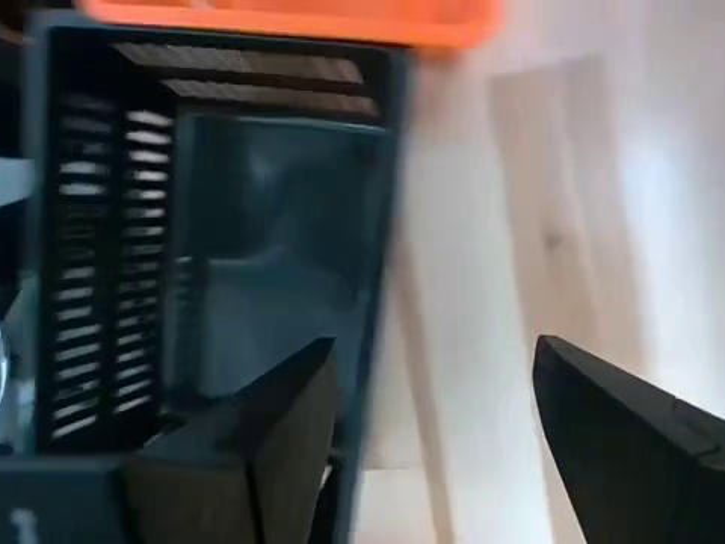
[INFO] the point at 629,514 depth from viewpoint: 6.9 cm
[INFO] the point at 277,37 to the point at 295,399 dist: 10.6 cm
[INFO] the point at 180,173 camera depth: 21.2 cm
[INFO] the point at 479,328 distance to camera: 18.7 cm
[INFO] the point at 277,37 depth value: 13.7 cm
[INFO] est. distance the point at 629,514 to the point at 180,173: 20.0 cm
[INFO] farther from viewpoint the point at 544,74 vs the point at 228,242: the point at 228,242
[INFO] distance camera to the point at 295,399: 7.5 cm
